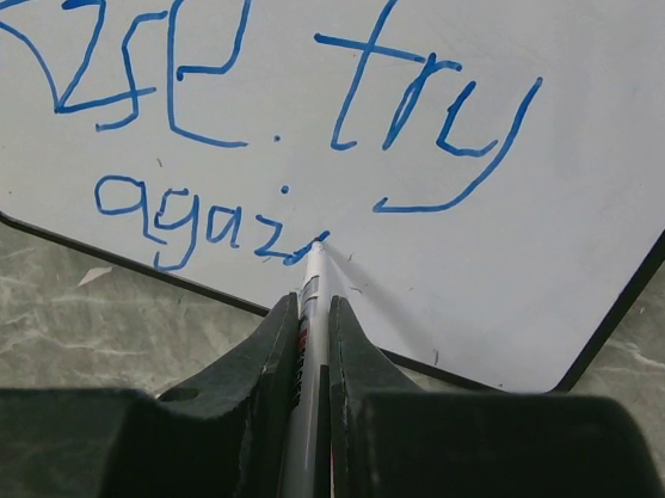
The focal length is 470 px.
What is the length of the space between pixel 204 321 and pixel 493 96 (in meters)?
0.19

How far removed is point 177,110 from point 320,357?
123 millimetres

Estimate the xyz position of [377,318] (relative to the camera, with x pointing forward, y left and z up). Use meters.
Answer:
(0.211, -0.020, -0.031)

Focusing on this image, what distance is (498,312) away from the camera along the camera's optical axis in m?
0.20

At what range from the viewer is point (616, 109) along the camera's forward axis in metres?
0.15

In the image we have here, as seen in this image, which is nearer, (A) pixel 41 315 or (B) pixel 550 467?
(B) pixel 550 467

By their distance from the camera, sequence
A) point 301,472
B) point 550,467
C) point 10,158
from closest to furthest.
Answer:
1. point 550,467
2. point 301,472
3. point 10,158

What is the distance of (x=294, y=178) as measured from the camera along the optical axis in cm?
19.0

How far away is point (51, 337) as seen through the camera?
28.6cm

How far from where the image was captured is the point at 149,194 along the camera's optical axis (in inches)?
8.24

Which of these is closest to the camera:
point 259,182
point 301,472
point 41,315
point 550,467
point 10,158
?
point 550,467

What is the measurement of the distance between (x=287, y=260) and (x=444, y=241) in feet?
0.23

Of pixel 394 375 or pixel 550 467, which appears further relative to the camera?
pixel 394 375

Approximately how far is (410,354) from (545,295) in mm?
64

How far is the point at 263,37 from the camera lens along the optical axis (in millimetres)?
167

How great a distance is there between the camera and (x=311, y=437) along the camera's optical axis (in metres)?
0.09

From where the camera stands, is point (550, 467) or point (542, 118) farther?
point (542, 118)

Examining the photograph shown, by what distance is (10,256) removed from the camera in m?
0.30

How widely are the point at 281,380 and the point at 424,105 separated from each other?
0.365 feet

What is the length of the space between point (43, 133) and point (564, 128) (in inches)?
8.38

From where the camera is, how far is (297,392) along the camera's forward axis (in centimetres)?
10.8

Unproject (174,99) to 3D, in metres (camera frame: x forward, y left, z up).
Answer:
(0.186, 0.063, 0.059)

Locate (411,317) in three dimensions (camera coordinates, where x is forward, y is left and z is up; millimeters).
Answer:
(206, -35, -30)
